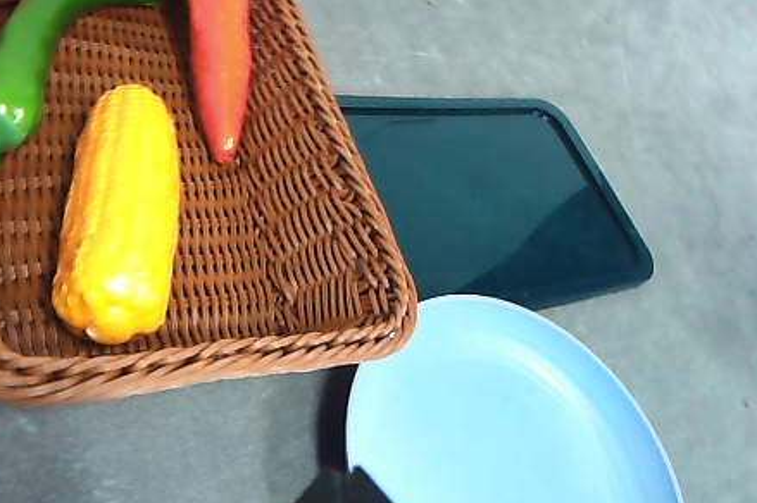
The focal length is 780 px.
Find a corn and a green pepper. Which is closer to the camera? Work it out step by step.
Corn: pixel (123, 209), depth ≈ 31.6 cm
Green pepper: pixel (30, 50), depth ≈ 36.0 cm
Comparison: 31.6 < 36.0
Answer: corn
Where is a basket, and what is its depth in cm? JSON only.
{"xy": [297, 231], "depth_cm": 39.1}
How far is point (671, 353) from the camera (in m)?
0.529
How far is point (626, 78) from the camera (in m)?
0.705
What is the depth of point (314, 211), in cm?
38.8
